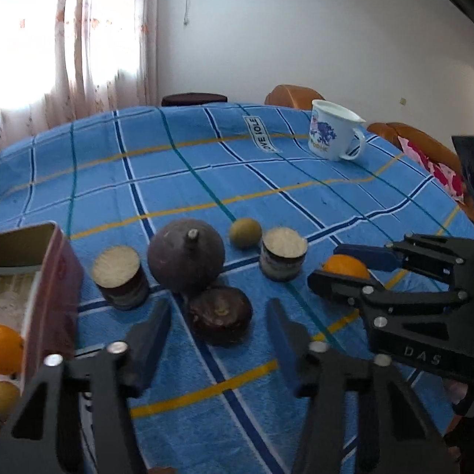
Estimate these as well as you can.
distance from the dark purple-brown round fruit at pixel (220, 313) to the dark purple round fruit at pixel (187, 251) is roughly 4cm
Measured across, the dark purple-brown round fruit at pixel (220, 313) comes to 4cm.
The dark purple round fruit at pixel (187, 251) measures 5cm across.
